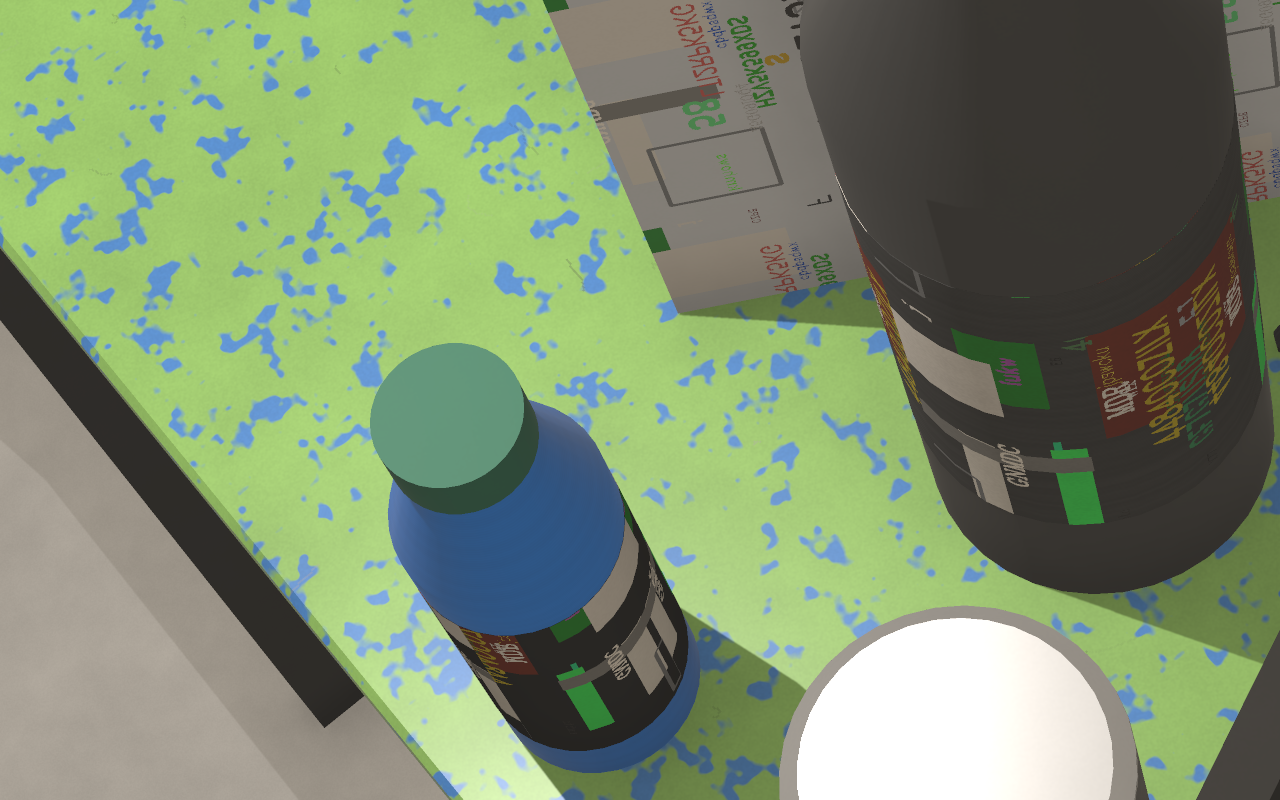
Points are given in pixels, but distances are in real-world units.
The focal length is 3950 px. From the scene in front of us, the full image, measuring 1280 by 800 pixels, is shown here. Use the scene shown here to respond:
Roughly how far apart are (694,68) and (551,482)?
3.90 inches

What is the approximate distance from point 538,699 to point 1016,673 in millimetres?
133

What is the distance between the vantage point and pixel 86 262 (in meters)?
0.944

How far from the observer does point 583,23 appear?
787 mm

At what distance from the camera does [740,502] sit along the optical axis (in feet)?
2.903

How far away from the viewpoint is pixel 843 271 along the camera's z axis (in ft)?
2.943

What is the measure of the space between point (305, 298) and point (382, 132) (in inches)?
1.80

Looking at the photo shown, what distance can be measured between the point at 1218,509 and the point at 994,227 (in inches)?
6.40

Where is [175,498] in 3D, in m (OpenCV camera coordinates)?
(-0.175, 0.037, 1.487)

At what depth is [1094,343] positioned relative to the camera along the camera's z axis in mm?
745

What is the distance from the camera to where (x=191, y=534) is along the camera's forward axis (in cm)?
151.3

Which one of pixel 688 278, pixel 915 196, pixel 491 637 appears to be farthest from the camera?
pixel 688 278

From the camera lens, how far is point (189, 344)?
92.9 centimetres

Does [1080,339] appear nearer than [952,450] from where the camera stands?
Yes

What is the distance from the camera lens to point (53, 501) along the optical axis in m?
1.772

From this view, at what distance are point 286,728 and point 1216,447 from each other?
36.99 inches

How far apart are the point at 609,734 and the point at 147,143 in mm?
206

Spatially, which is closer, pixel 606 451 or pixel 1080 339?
pixel 1080 339

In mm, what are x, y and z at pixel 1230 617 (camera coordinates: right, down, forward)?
(127, 47, 851)

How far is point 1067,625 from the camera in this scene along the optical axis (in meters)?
0.858

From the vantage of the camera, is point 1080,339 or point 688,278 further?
point 688,278

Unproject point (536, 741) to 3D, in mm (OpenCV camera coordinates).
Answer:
(-22, 74, 854)

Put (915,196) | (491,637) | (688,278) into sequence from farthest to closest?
1. (688,278)
2. (491,637)
3. (915,196)
